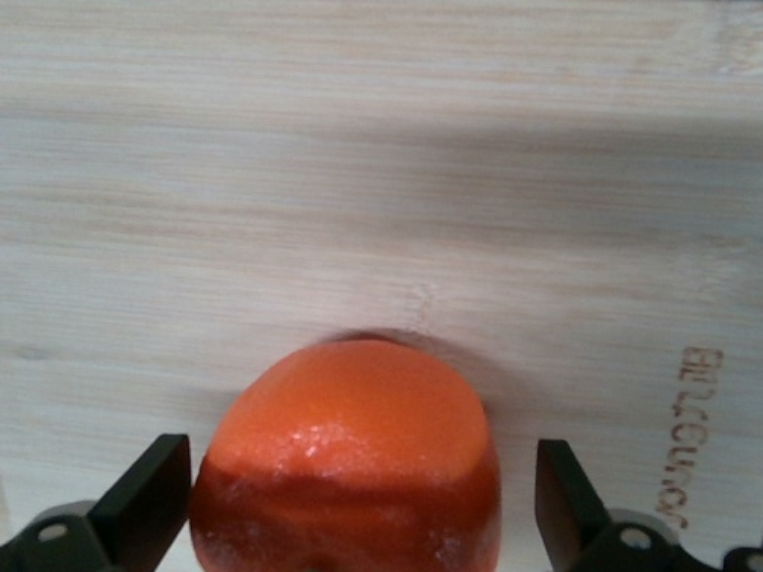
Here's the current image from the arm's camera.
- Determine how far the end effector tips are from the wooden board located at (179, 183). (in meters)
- 0.095 m.
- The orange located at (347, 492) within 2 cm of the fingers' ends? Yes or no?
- No.
